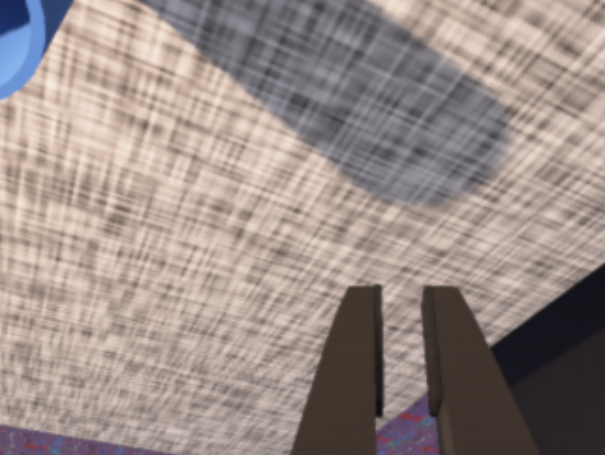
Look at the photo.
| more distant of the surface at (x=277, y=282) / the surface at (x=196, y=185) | the surface at (x=277, y=282) |
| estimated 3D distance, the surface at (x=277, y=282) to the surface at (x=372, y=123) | 0.146 metres |
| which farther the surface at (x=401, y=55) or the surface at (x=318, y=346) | the surface at (x=318, y=346) |
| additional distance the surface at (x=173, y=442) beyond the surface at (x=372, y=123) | 0.331 metres |
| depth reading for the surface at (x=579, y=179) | 0.270 metres |
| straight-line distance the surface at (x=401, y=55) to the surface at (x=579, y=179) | 0.123 metres |
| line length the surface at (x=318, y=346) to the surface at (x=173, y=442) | 0.249 metres |
